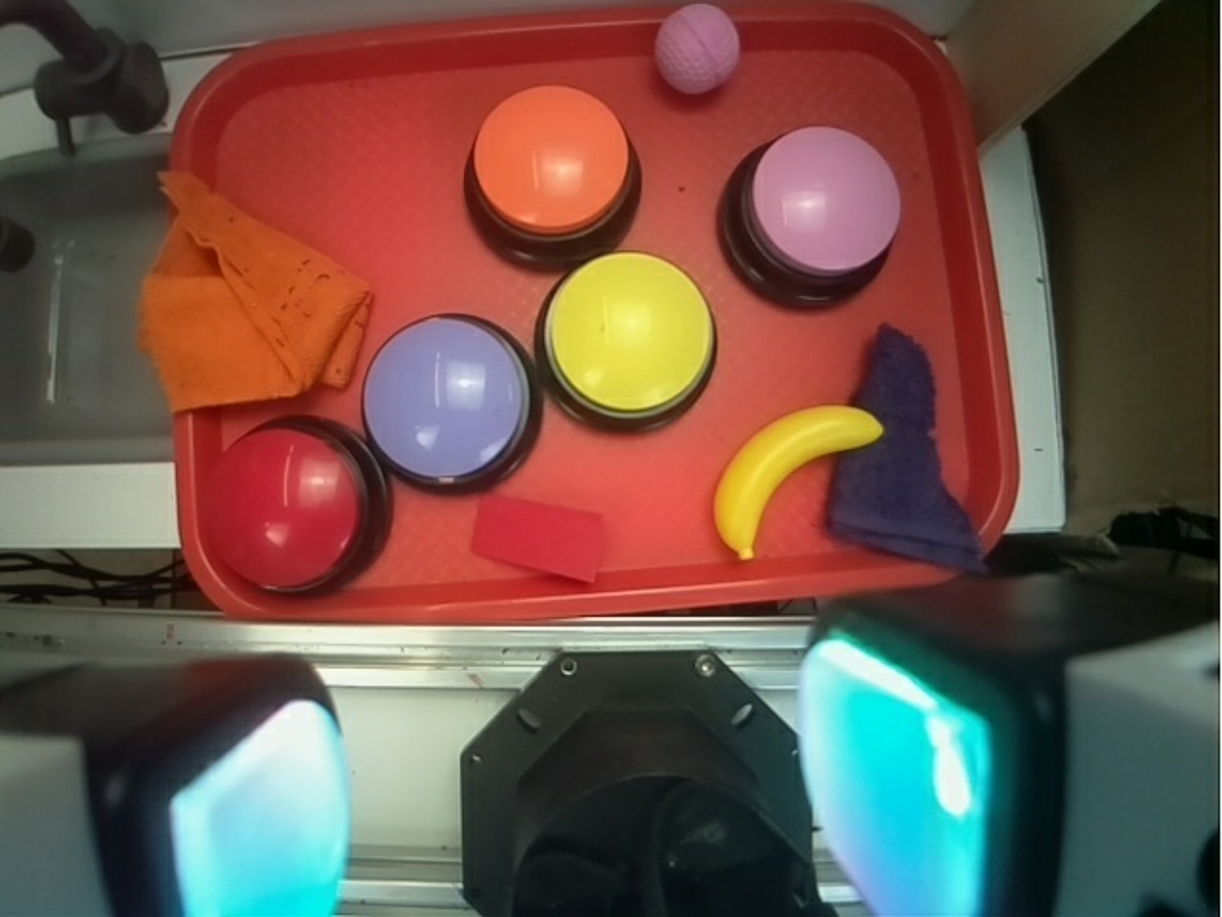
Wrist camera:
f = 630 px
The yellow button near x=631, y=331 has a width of 7.8 cm.
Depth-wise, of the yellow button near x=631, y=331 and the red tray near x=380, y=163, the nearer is the yellow button.
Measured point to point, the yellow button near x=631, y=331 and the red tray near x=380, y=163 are 16.7 cm apart.
